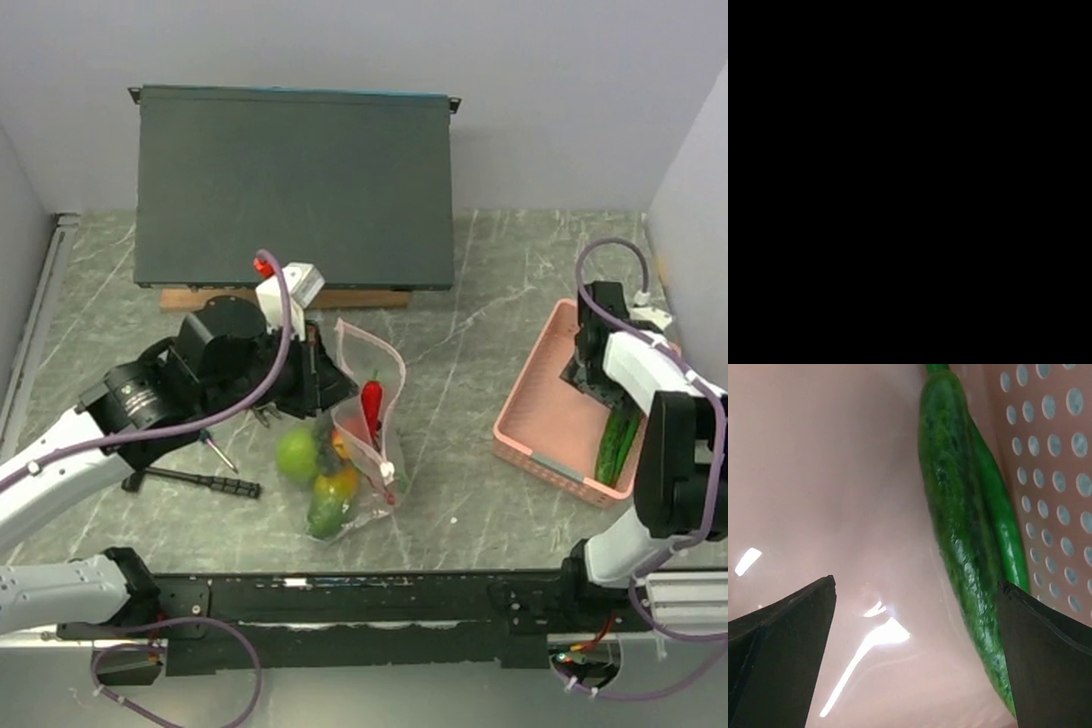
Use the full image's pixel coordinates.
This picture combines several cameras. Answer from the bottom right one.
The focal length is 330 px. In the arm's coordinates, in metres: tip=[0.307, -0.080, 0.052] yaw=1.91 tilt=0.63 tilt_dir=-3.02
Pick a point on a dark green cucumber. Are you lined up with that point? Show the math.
Dark green cucumber: at (964, 532)
Where the gripper would land if lowered vertically: (906, 558)
Gap right in the picture ≈ 0.026 m
Gap up in the picture ≈ 0.023 m
Picture right, in the arm's axes = (cos(yaw), sin(yaw)) = (cos(1.91), sin(1.91)) = (-0.333, 0.943)
Picture up, in the arm's axes = (-sin(yaw), cos(yaw)) = (-0.943, -0.333)
Move = gap right × picture right + gap up × picture up = 0.026 × (-0.333, 0.943) + 0.023 × (-0.943, -0.333) = (-0.030, 0.017) m
New position = tip + move = (0.307, -0.080) + (-0.030, 0.017) = (0.277, -0.063) m
Distance to move = √((-0.030)² + 0.017²) = 0.034 m
Lined up (within 0.02 m)? 0.034 ≥ 0.02, so no
